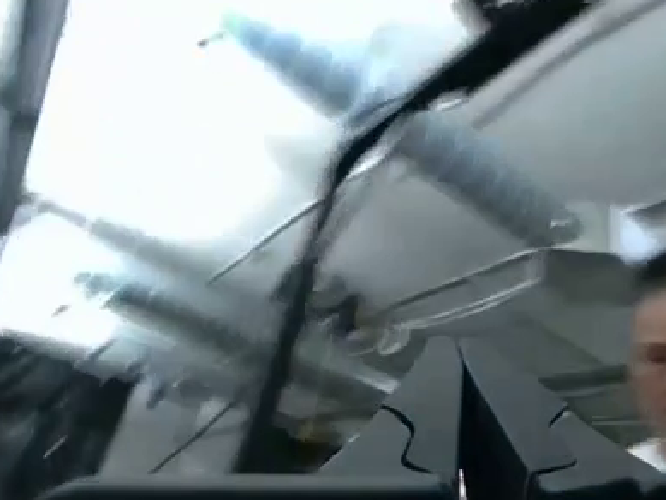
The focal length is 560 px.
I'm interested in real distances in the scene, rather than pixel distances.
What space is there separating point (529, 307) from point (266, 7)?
2.829 m

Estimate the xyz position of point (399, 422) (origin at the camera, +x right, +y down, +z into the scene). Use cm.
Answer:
(0.9, 2.2, 6.9)

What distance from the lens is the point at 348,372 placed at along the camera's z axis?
181.04 inches

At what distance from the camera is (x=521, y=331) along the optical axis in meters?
4.050

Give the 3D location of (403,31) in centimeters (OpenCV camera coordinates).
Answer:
(24.8, -75.3, 193.1)

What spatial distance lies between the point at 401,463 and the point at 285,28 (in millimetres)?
2041

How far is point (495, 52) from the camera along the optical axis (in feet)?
2.808

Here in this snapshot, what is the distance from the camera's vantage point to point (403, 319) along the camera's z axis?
13.963 ft

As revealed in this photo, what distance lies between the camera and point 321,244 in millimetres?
1019

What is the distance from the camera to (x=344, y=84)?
77.91 inches

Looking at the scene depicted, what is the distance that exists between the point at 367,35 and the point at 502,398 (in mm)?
2019

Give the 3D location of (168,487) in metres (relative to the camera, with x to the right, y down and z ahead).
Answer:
(-0.011, 0.015, 0.037)

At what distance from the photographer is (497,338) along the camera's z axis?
4.152 metres

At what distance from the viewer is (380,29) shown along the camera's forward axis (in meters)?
1.926

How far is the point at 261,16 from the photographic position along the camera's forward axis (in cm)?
193.1
